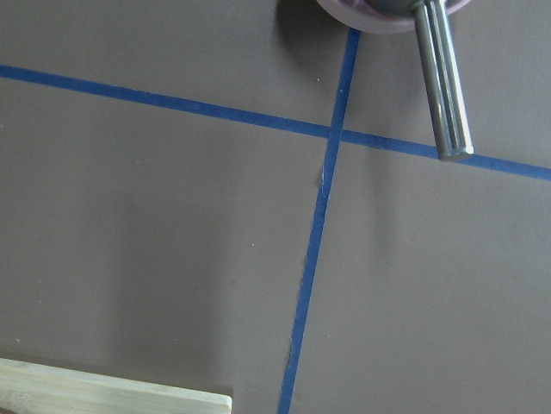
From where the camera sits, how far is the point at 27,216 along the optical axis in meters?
0.33

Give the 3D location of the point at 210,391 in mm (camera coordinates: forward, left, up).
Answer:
(338, 56, -157)

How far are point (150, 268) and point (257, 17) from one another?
227mm

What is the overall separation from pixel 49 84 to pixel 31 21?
0.05 m

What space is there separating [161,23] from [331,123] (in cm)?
16.3

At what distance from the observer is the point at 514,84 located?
1.105 feet

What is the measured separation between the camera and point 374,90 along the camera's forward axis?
0.33 m

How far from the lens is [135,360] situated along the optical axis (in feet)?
1.10

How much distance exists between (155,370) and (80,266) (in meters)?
0.11

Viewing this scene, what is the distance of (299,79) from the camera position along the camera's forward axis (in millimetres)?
332

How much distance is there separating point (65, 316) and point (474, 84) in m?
0.40

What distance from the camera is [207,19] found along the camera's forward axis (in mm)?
329

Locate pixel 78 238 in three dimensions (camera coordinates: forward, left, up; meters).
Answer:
(0.333, 0.165, -0.027)

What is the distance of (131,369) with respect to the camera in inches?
13.25

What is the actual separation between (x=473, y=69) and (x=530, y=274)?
0.599 feet

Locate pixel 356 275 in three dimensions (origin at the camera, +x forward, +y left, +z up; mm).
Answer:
(339, -68, -59)

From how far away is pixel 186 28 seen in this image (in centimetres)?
32.9

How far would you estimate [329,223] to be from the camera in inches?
13.25
